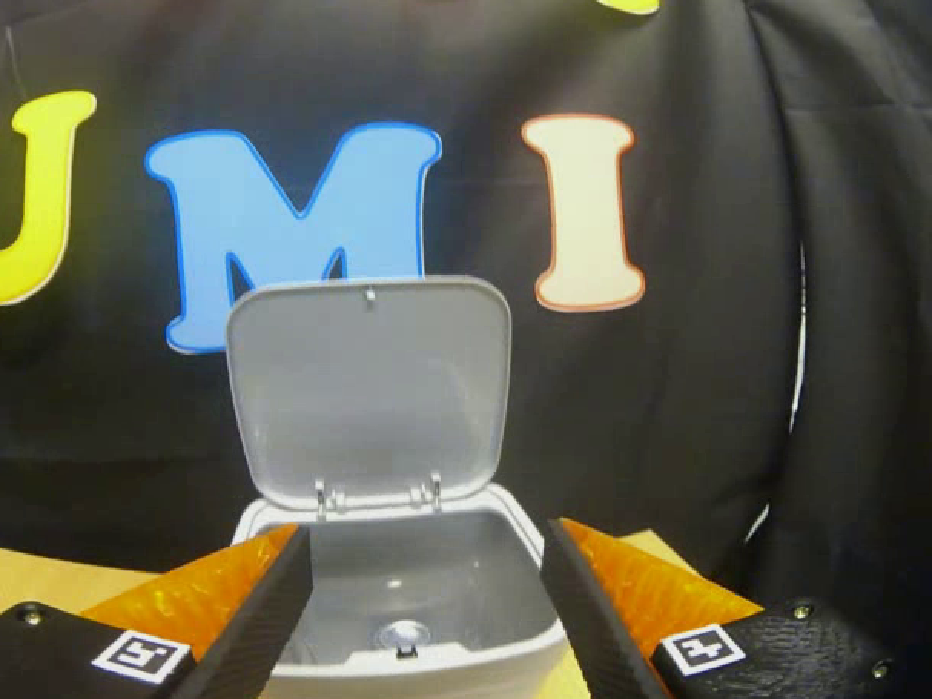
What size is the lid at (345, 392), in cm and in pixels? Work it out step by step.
Physical size ≈ 19.4 cm
Opposite edges: (234, 397), (507, 386)
Size in the image = √((507 − 234)² + (397 − 386)²) = 273 px
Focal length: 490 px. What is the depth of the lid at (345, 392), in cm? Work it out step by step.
Depth = focal length × physical size / size in the image = 490 × 19.4 / 273 = 34.8 cm
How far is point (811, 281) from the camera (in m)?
0.620
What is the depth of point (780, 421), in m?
0.705
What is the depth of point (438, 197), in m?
0.586
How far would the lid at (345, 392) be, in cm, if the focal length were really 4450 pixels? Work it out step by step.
Depth = focal length × physical size / size in the image = 4450 × 19.4 / 273 = 316.2 cm
